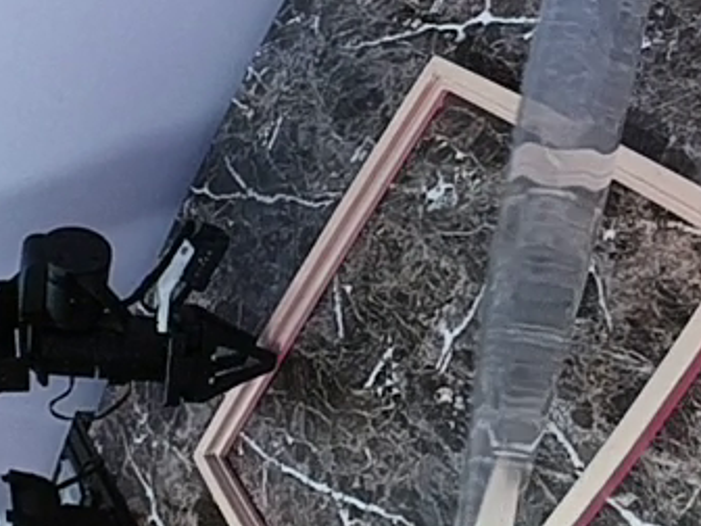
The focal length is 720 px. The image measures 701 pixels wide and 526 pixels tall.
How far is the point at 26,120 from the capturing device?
77.1 cm

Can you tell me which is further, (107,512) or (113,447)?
(113,447)

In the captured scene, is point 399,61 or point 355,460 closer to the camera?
point 355,460

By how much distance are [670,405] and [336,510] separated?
0.279 metres

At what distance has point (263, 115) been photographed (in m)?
0.790

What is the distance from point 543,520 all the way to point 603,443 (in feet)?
0.205

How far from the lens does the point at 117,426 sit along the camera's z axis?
0.837 m

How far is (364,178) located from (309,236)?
0.300ft

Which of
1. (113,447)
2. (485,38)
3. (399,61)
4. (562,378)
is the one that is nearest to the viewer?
(562,378)

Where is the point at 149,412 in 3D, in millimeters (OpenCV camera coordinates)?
(-232, 170, 788)

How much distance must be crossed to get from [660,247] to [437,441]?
0.203 metres

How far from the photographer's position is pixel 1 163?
2.530 feet

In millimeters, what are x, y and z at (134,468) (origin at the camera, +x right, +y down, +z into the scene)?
(-252, 235, 780)

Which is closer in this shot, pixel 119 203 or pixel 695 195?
pixel 695 195

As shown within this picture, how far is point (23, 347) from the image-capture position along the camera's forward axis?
51.9cm

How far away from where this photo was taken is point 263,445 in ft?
2.049

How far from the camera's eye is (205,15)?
2.780 ft

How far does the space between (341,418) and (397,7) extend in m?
0.395

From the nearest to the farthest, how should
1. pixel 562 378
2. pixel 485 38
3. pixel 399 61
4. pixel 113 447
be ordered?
pixel 562 378 < pixel 485 38 < pixel 399 61 < pixel 113 447

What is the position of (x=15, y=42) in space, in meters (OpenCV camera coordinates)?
(-0.389, -0.242, 0.734)

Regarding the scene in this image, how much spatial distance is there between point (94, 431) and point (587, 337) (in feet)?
2.242

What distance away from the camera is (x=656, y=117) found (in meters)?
0.432

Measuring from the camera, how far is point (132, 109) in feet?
2.748
